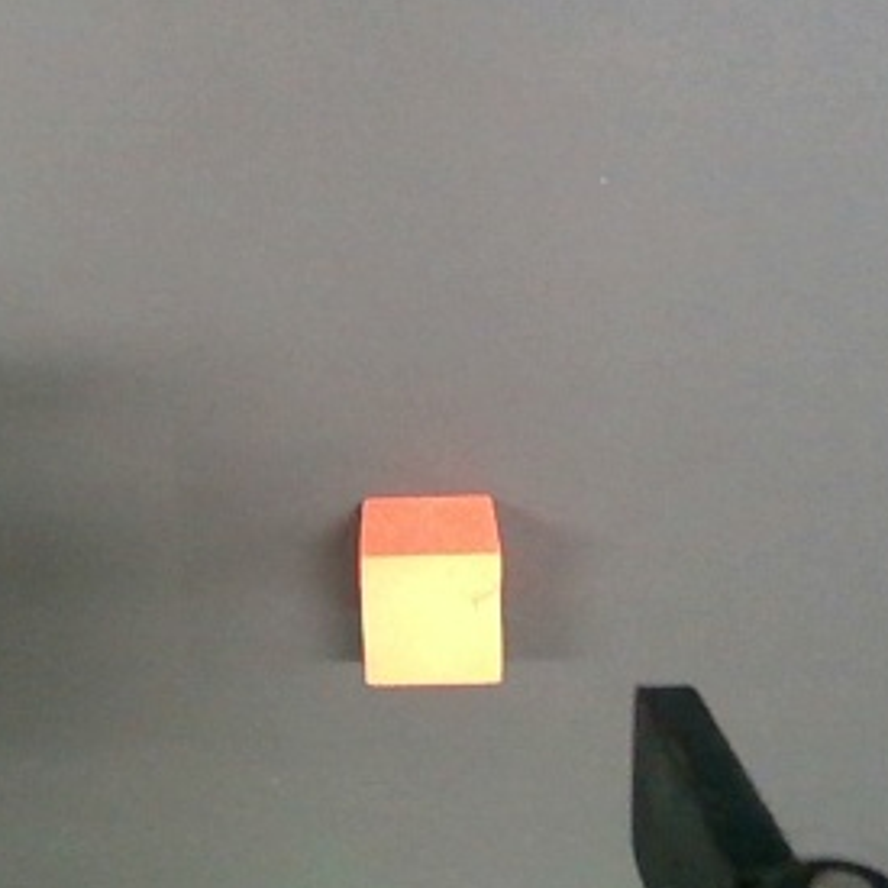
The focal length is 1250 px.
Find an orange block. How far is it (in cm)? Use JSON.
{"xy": [427, 550], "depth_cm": 53.8}
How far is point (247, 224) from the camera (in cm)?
56.0
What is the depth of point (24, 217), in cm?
56.5
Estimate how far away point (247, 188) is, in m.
0.556
